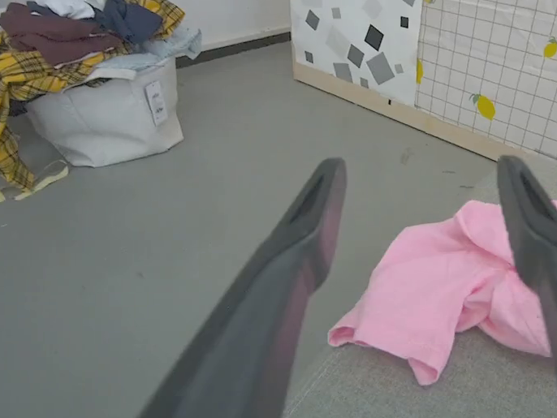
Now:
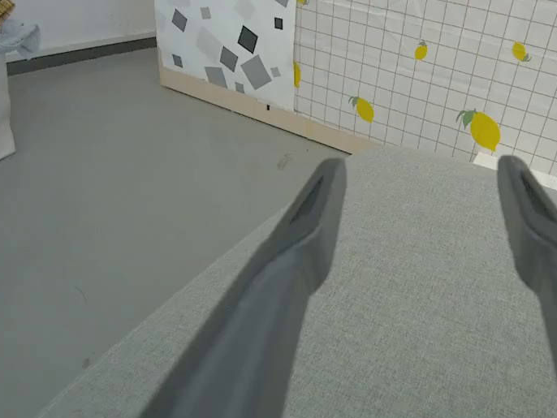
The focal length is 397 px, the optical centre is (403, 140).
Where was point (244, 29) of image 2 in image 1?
[371, 28]
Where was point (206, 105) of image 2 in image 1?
[332, 98]
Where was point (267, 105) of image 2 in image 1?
[389, 100]
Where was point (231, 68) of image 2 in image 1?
[357, 64]
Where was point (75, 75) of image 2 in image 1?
[222, 69]
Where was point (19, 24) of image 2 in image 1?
[185, 29]
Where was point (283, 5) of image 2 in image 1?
[410, 4]
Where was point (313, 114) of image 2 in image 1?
[432, 110]
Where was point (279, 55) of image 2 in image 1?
[403, 52]
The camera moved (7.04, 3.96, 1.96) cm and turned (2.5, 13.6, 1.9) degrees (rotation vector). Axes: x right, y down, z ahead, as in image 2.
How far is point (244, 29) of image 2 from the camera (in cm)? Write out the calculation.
Match in image 1: (371, 28)
Lens distortion: small
Corrected for the turn = (371, 28) rotated by (-2.5, -13.6, -1.9) degrees = (270, 44)
Disparity in x = 270 − 244 = 26 px
Pixels from centre = 270 − 403 = -133 px
Depth = (focal length × move right − pixels from centre × move ahead) / disparity = (397 × 7.04 − (-133) × 1.96) / 26 = (2794.88 − (-260.68)) / 26 = 3055.56 / 26 = 117.5 cm
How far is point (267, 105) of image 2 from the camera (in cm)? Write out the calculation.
Match in image 1: (389, 100)
Lens distortion: small
Corrected for the turn = (389, 100) rotated by (-2.5, -13.6, -1.9) degrees = (291, 118)
Disparity in x = 291 − 267 = 24 px
Pixels from centre = 291 − 403 = -112 px
Depth = (focal length × move right − pixels from centre × move ahead) / disparity = (397 × 7.04 − (-112) × 1.96) / 24 = (2794.88 − (-219.52)) / 24 = 3014.4 / 24 = 125.6 cm
